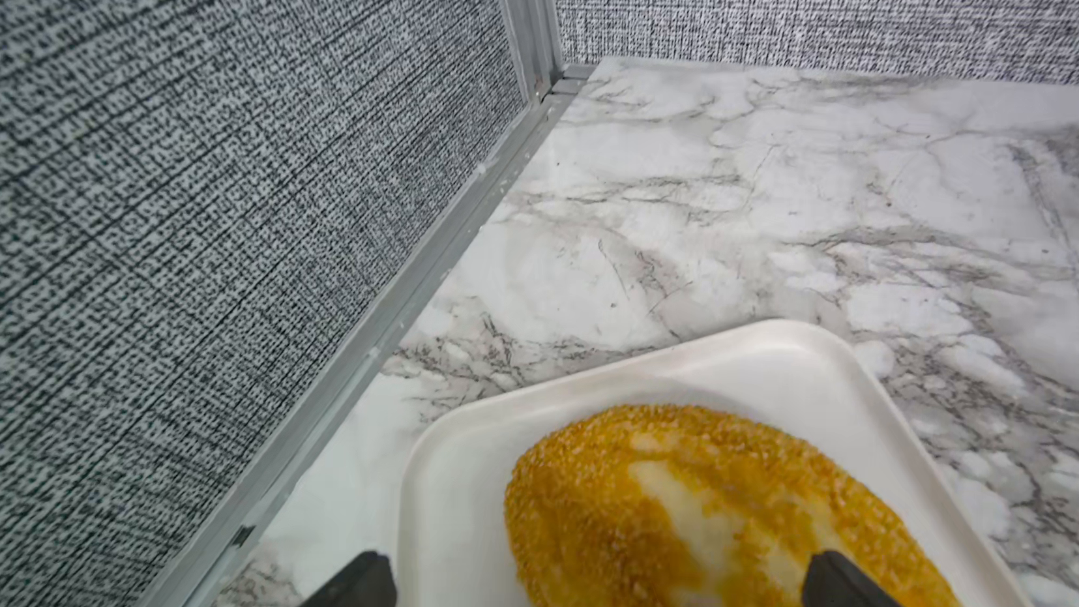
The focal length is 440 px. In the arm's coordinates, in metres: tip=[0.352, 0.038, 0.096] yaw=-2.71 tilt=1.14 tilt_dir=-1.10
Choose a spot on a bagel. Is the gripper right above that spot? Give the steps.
Bagel: at (626, 520)
Spot straight below the gripper: (602, 599)
Offset right in the picture ≈ 0.008 m
Offset up in the picture ≈ 0.018 m
Picture right, in the arm's axes = (cos(yaw), sin(yaw)) = (cos(-2.71), sin(-2.71)) = (-0.908, -0.418)
Picture up, in the arm's axes = (-sin(yaw), cos(yaw)) = (0.418, -0.908)
Move = offset right · picture right + offset up · picture up = 0.008 · (-0.908, -0.418) + 0.018 · (0.418, -0.908) = (0.000, -0.020) m
New position = tip + move = (0.352, 0.038) + (0.000, -0.020) = (0.352, 0.018) m
Length of the move = √(0.000² + (-0.020)²) = 0.02000 m
Lined up (within 0.02 m)? 0.02000 ≥ 0.02, so no
